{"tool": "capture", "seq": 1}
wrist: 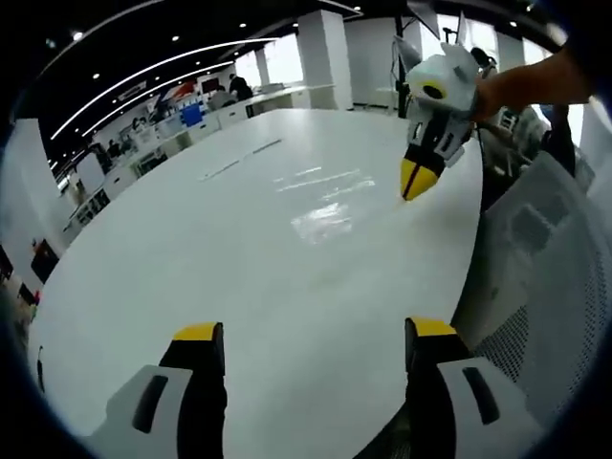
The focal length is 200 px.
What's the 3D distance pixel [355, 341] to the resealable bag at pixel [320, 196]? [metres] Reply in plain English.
Measured in 3D, the distance from pixel [355, 341] to the resealable bag at pixel [320, 196] is 0.235m.
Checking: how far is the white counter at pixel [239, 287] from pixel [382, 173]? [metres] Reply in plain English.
The distance of the white counter at pixel [239, 287] from pixel [382, 173] is about 0.319m.
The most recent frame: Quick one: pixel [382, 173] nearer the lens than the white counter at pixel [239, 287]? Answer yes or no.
No
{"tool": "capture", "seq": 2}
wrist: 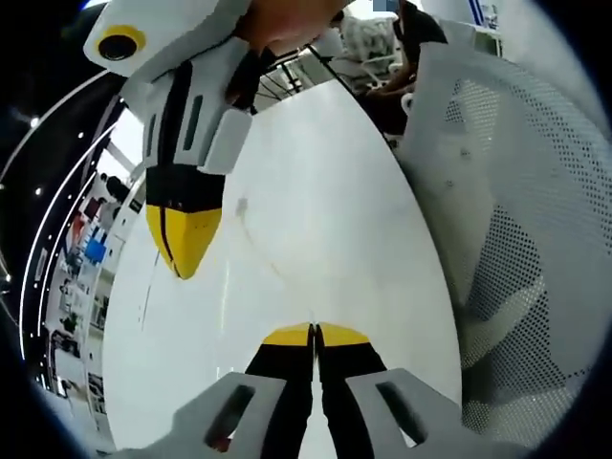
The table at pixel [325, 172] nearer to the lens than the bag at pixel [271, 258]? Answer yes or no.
No
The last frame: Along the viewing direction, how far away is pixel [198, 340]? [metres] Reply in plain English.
The distance between the camera and pixel [198, 340] comes out to 0.228m.
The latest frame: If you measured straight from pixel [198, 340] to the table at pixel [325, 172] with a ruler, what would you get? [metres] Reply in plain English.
Measured in 3D, the distance from pixel [198, 340] to the table at pixel [325, 172] is 0.314m.
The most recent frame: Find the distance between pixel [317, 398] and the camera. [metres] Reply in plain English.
Judging by eye, pixel [317, 398] is 0.139m from the camera.
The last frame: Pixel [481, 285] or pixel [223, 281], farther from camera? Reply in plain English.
Seen from the camera, of pixel [481, 285] and pixel [223, 281] the further one is pixel [223, 281].
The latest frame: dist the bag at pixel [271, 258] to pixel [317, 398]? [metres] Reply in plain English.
The real-world distance between the bag at pixel [271, 258] and pixel [317, 398] is approximately 0.173m.
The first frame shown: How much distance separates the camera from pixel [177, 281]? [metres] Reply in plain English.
The camera depth at pixel [177, 281] is 0.240m.
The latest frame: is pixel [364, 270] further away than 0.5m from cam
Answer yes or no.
No
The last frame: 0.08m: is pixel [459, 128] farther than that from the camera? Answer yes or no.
Yes
